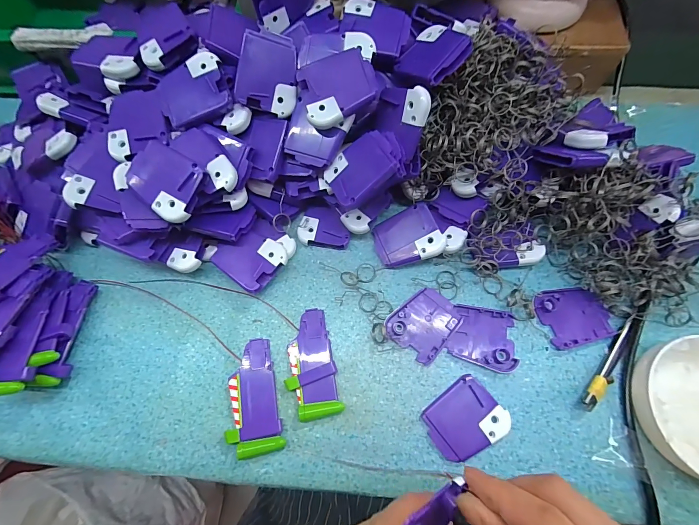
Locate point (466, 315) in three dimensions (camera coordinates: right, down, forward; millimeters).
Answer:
(107, 49, 298)

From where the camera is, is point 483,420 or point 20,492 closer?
point 483,420

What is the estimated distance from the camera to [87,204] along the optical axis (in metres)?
0.27

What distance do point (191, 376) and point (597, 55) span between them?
51.3cm

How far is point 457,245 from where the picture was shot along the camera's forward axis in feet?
1.00

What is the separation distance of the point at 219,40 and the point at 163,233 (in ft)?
0.58

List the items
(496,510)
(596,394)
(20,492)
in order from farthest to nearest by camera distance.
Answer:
(20,492) → (596,394) → (496,510)

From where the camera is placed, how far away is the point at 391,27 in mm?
287

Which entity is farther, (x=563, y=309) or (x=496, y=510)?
(x=563, y=309)

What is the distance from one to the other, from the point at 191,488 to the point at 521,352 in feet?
2.34

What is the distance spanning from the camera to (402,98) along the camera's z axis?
26.8 cm

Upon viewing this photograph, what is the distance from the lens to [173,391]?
281 millimetres

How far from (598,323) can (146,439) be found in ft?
1.33

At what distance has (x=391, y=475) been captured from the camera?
0.851ft

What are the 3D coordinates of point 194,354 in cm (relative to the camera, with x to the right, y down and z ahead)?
(-14.0, 8.3, 29.3)

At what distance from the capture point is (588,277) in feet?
0.96

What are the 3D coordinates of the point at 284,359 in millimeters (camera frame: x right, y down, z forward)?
(-59, 87, 292)

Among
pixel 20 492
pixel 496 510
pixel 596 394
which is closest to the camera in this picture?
pixel 496 510

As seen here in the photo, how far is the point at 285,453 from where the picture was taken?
0.27 m

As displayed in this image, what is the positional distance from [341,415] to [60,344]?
24.7 cm

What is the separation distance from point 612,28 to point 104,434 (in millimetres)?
624

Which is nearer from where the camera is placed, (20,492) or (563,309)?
(563,309)

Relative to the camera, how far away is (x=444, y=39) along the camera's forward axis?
0.896 ft
